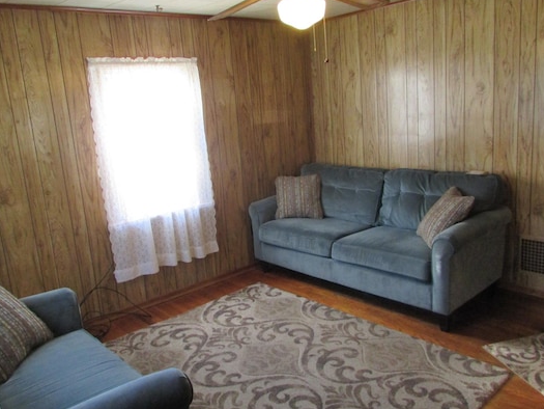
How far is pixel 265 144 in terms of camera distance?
475cm

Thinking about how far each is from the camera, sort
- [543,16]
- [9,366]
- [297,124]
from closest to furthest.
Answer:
1. [9,366]
2. [543,16]
3. [297,124]

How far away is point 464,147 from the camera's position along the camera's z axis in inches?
154

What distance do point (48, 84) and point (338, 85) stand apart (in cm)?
265

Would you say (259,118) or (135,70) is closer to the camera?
(135,70)

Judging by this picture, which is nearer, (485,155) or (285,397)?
(285,397)

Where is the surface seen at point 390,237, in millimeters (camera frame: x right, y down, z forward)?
(922, 254, 3712)

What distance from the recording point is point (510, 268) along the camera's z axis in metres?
3.77

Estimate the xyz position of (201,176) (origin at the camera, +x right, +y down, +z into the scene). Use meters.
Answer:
(-0.62, -0.24, 4.23)

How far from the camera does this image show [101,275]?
378 centimetres

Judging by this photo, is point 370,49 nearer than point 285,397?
No

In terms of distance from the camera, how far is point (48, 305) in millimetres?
2677

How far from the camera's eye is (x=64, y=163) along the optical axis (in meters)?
3.51

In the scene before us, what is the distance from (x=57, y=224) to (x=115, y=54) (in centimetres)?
136

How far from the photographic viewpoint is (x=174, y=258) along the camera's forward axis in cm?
409

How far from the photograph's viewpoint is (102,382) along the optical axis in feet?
6.84

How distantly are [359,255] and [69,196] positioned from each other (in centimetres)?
221

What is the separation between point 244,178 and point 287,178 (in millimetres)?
423

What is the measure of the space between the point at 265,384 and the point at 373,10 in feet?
10.9

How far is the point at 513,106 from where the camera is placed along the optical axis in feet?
11.7

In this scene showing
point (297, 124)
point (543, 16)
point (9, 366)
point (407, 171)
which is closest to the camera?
point (9, 366)

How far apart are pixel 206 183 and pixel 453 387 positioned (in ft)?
8.50

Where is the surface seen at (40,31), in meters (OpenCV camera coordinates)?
(-1.60, -1.20, 3.32)
